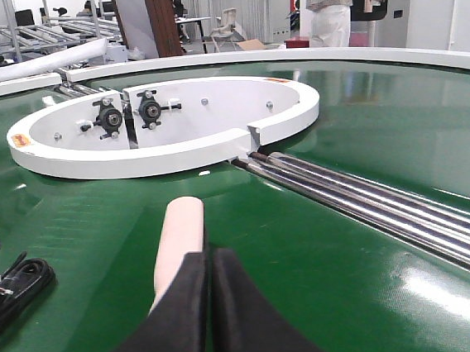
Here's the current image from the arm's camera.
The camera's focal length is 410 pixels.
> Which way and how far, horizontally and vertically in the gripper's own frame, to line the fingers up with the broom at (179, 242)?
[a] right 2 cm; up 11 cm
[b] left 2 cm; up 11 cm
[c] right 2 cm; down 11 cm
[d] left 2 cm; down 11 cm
d
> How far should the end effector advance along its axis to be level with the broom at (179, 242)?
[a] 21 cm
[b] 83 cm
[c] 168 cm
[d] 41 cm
a
